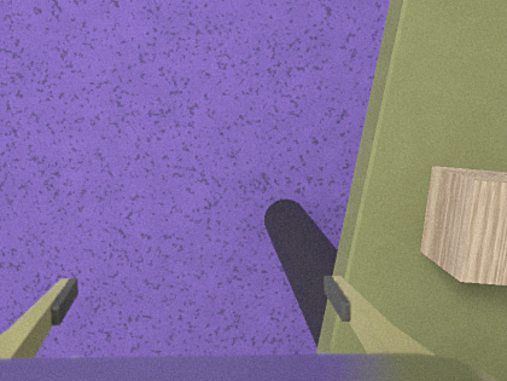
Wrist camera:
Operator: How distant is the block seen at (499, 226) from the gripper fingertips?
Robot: 20.1 cm
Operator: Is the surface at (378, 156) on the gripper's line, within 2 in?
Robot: no
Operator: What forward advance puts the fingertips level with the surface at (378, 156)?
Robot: 18.3 cm
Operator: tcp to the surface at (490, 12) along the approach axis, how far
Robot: 18.3 cm
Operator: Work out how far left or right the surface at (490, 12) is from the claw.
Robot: right: 17.0 cm
